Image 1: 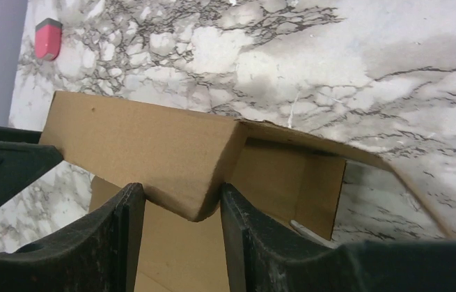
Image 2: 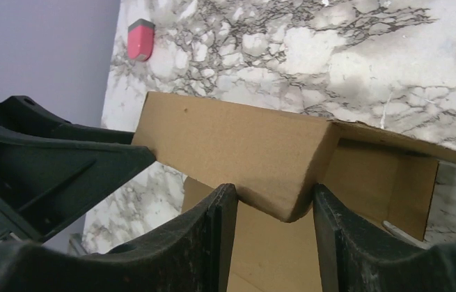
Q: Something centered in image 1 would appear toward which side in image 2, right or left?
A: right
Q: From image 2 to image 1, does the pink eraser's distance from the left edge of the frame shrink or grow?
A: shrink
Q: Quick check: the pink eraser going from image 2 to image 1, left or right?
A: left
